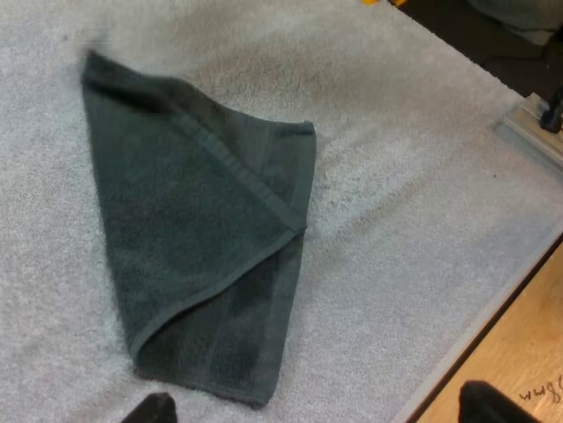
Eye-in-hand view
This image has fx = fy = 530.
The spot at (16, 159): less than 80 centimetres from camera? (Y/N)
Y
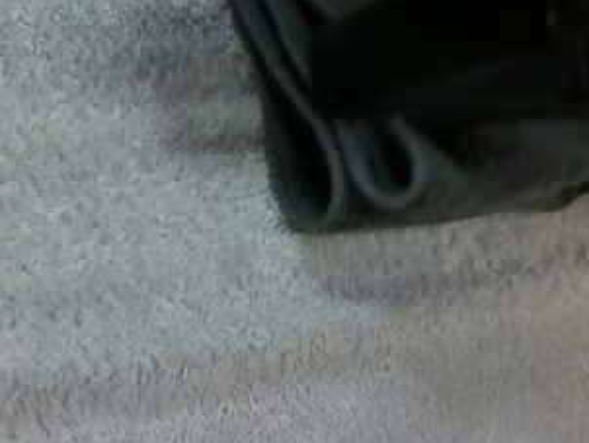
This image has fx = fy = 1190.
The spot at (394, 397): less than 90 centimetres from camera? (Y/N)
Y
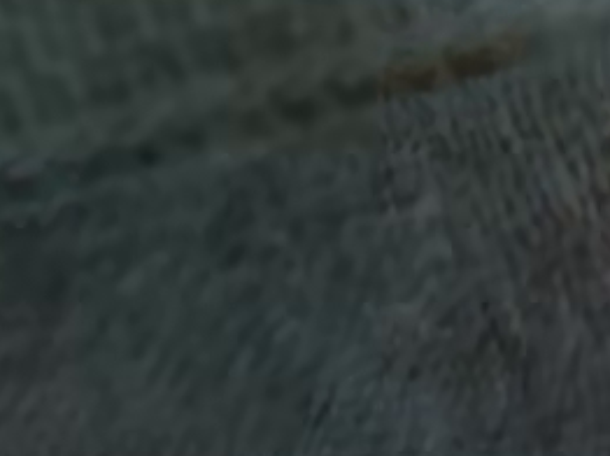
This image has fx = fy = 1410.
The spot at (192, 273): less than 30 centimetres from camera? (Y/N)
Y
